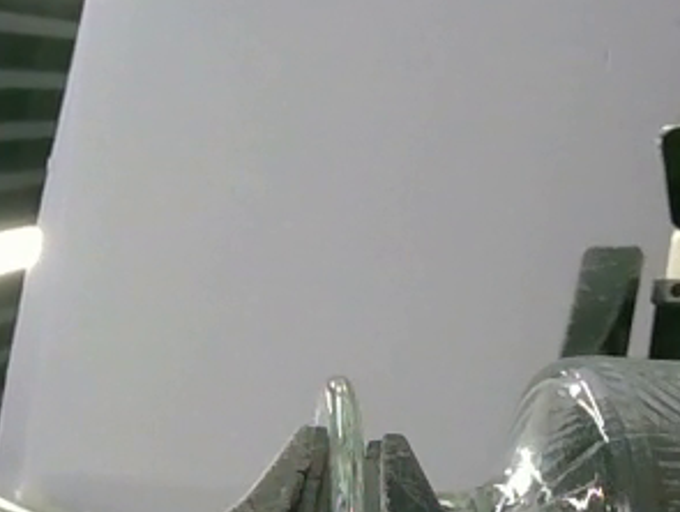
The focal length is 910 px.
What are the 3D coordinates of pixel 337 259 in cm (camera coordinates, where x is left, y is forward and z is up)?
(0.1, 73.7, -0.4)

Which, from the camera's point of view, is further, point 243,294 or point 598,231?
point 243,294

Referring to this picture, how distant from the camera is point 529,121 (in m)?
0.65

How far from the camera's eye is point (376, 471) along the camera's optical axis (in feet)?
0.38

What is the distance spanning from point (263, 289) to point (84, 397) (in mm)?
232

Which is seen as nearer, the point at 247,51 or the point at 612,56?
the point at 612,56

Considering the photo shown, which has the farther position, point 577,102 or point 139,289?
point 139,289

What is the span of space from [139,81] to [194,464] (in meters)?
0.34

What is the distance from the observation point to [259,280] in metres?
0.77

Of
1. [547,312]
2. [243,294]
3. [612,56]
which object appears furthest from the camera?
[243,294]

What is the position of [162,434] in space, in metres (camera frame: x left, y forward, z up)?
(0.165, 0.845, -0.167)

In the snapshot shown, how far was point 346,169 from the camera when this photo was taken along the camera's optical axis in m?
0.71

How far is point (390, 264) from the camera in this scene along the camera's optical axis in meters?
0.72

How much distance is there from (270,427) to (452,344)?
0.622ft

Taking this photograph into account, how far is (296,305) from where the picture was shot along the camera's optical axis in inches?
29.96

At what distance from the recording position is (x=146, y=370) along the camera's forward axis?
83.4 cm

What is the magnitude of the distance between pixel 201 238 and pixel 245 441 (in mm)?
187

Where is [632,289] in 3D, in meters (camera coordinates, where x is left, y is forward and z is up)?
(-0.100, 0.305, -0.012)

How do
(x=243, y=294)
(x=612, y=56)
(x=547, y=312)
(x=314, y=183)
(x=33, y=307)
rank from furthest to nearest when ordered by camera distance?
(x=33, y=307) > (x=243, y=294) > (x=314, y=183) > (x=547, y=312) > (x=612, y=56)

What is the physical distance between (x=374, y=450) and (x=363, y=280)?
1.988 feet

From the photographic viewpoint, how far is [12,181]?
2822 millimetres

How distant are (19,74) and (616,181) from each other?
242.1 centimetres

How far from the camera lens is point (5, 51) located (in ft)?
8.71
